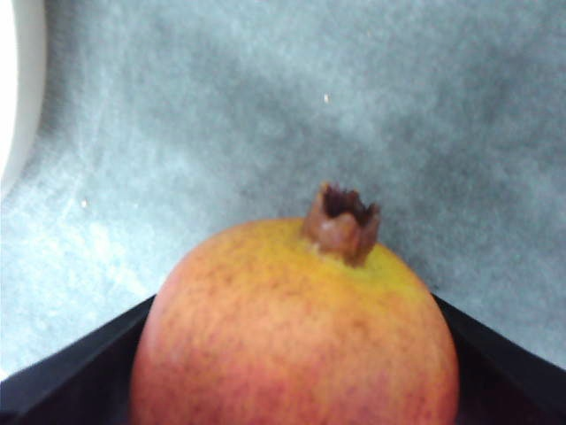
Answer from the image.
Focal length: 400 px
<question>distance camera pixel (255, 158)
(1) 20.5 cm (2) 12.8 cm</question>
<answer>(2) 12.8 cm</answer>
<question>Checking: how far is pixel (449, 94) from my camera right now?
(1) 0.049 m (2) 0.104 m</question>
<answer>(2) 0.104 m</answer>
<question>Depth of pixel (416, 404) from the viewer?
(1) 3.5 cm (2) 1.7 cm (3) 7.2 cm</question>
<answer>(3) 7.2 cm</answer>
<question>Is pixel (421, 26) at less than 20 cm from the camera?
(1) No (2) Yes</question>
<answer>(2) Yes</answer>
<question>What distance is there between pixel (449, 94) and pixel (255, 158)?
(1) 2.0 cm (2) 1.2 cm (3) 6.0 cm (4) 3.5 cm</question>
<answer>(3) 6.0 cm</answer>
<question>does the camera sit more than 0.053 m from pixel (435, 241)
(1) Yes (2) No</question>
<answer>(1) Yes</answer>
